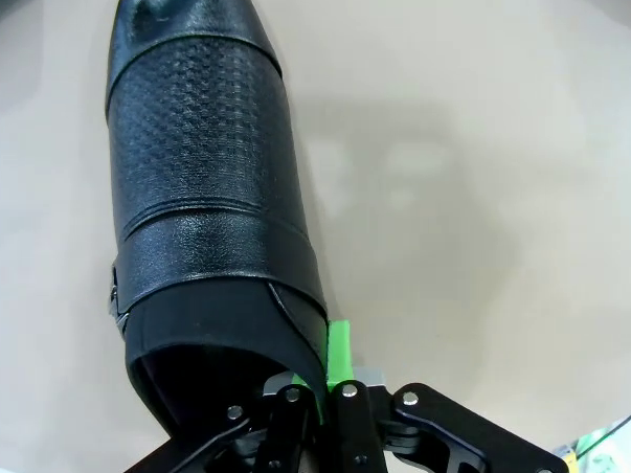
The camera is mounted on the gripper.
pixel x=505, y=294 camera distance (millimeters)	193
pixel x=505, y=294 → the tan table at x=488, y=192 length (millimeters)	60
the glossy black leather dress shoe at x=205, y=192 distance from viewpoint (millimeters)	110
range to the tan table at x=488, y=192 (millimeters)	181
